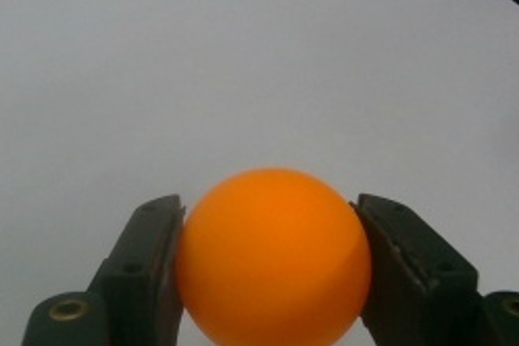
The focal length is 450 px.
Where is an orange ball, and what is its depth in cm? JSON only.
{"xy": [272, 255], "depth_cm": 6.9}
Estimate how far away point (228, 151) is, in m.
0.22
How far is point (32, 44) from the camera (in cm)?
22.3
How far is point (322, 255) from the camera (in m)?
0.07
